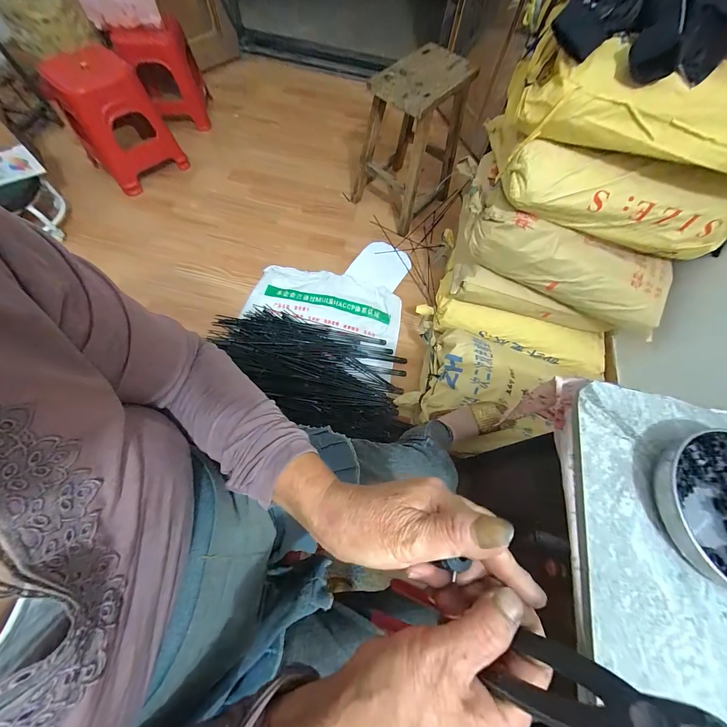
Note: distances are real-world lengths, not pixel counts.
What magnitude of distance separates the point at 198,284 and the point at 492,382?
4.057ft

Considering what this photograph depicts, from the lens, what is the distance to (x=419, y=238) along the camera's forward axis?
1.54 m

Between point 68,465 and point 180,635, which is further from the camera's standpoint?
point 180,635

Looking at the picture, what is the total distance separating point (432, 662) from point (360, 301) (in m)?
1.21

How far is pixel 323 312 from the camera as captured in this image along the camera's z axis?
4.139 feet

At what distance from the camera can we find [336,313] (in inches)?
49.94

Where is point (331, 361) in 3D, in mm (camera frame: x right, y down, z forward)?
(-115, -7, 1097)

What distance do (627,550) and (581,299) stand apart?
881 millimetres

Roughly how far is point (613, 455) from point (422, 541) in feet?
0.83

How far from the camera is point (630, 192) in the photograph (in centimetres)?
74.9

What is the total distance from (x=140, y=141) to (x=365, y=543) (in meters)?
2.27

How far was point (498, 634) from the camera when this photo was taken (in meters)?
0.17

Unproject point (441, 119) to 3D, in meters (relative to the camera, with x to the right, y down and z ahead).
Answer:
(0.492, -1.536, 1.942)

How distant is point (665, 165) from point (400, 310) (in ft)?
2.72

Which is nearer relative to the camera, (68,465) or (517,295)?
(68,465)

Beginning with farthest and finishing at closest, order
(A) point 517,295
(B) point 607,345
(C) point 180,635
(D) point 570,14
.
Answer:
(B) point 607,345, (A) point 517,295, (D) point 570,14, (C) point 180,635

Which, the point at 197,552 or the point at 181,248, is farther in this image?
the point at 181,248

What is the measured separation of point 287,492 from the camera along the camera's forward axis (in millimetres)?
227

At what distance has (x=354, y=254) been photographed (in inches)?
56.76

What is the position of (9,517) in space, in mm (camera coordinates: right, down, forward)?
(-160, 69, 139)

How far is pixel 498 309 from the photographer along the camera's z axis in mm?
1115

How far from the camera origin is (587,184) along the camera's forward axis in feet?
2.43

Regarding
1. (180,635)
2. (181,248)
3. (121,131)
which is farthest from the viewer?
(121,131)
